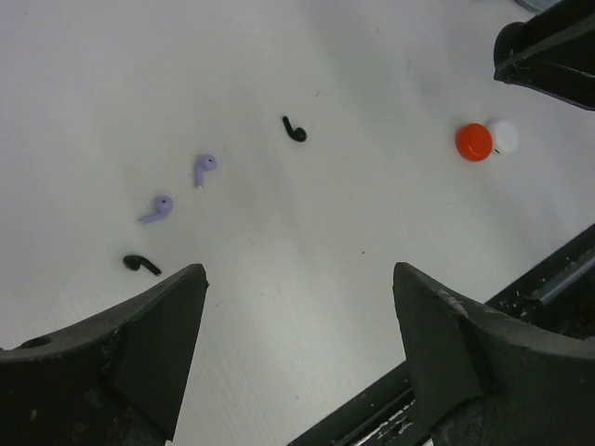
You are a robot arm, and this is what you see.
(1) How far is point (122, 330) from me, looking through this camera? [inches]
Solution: 3.2 in
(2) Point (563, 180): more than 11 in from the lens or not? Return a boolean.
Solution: True
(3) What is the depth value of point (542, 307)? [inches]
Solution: 18.6 in
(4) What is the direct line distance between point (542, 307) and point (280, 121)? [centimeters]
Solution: 41.4 cm
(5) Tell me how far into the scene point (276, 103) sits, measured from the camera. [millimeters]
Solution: 376 mm
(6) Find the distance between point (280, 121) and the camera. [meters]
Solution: 0.375 m
